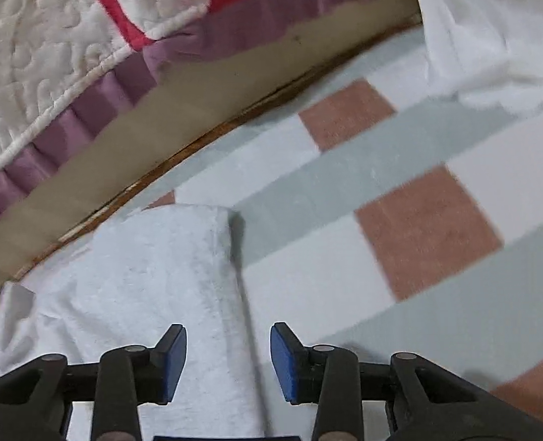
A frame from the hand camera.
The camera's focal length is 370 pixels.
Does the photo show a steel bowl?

nope

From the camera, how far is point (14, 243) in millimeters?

417mm

